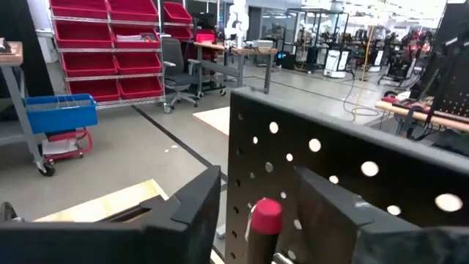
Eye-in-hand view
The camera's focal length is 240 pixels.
Relative to the jaws and in their own frame, the red-capped handle at pixel <265, 219> is 0.1 inches right, 0.7 inches down and 0.4 inches back.
